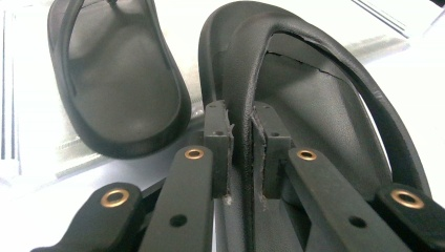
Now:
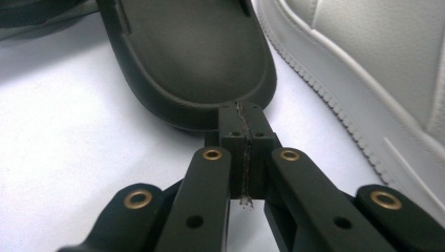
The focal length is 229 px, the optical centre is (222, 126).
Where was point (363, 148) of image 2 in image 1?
out of view
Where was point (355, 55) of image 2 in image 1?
out of view
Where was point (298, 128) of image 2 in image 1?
out of view
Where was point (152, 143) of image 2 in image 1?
out of view
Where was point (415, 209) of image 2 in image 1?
on the gripper
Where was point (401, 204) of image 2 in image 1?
on the gripper
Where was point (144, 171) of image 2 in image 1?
out of view
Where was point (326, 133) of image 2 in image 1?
out of view
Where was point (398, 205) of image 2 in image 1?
on the gripper
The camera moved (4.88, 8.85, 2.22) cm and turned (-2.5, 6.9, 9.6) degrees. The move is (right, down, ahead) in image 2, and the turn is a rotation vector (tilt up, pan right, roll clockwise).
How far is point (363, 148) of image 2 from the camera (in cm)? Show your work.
Match in image 1: out of view, so can't triangulate
Depth ≈ 13.1 cm
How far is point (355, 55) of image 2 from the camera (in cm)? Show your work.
Match in image 1: out of view, so can't triangulate
Depth ≈ 11.8 cm
